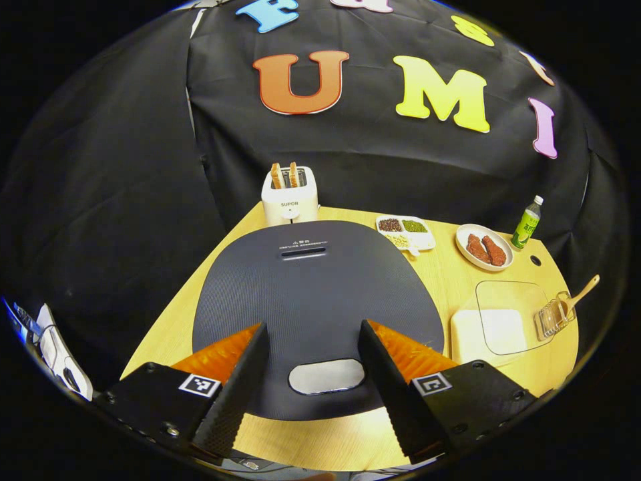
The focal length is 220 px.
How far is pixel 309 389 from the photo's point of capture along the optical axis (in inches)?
3.77

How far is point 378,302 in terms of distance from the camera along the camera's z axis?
15.8 cm

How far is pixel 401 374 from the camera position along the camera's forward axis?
0.240 feet

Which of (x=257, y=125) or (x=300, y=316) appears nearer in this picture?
(x=300, y=316)

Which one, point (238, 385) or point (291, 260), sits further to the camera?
point (291, 260)

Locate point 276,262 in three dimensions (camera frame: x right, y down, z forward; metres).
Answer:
(-0.041, 0.023, 0.195)

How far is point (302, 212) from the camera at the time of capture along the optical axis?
1.455 feet

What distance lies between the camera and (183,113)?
0.52m

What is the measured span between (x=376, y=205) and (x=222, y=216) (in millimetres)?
668

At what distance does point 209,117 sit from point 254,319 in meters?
0.82

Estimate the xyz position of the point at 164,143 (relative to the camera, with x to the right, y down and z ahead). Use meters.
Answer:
(-0.552, -0.393, 0.519)

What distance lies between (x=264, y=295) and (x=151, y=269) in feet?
2.55

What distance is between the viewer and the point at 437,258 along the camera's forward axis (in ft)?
1.56

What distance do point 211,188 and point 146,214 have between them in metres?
0.32

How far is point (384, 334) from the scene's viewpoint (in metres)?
0.12

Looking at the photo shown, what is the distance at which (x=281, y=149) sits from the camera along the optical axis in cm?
67.5

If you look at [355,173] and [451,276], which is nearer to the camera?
[451,276]

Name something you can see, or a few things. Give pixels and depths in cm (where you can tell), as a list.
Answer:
- green bottle [527,222]
- oval button [326,376]: 10.4 cm
- dark rice cooker lid [314,294]: 16.6 cm
- white toaster [289,194]: 42.9 cm
- chopstick holder [548,319]
- wooden table [448,294]: 37.8 cm
